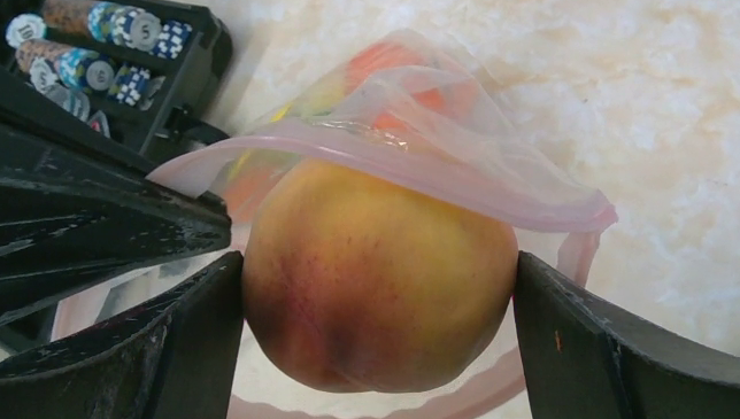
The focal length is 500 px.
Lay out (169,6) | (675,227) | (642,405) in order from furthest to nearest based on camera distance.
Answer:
(169,6) → (675,227) → (642,405)

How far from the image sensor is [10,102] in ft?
0.362

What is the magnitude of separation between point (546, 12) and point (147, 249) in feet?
1.211

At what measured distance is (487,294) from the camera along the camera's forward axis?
11.8 centimetres

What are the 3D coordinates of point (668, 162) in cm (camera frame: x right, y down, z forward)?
(20.8, -3.3, 33.3)

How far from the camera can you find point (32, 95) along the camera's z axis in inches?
4.60

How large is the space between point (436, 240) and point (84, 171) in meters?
0.082

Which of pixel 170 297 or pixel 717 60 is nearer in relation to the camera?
pixel 170 297

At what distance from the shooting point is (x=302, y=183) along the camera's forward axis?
124 mm

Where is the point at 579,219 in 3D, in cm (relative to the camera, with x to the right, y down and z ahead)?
(5.2, 0.3, 12.0)

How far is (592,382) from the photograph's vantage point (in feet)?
0.298

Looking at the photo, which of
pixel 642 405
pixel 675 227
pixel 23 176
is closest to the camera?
pixel 642 405

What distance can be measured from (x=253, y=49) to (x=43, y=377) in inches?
18.23

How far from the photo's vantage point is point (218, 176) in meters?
0.144

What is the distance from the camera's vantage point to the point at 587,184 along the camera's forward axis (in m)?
0.347

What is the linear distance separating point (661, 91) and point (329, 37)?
0.930 ft

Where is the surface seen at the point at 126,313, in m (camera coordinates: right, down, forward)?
(-0.048, 0.021, 0.100)

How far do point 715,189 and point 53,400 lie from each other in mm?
373

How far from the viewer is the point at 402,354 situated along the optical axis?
11.4cm

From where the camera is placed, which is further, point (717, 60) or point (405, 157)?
point (717, 60)

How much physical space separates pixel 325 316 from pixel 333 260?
0.043 feet

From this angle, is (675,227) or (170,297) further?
(675,227)

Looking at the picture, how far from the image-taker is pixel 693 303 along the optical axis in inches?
12.04
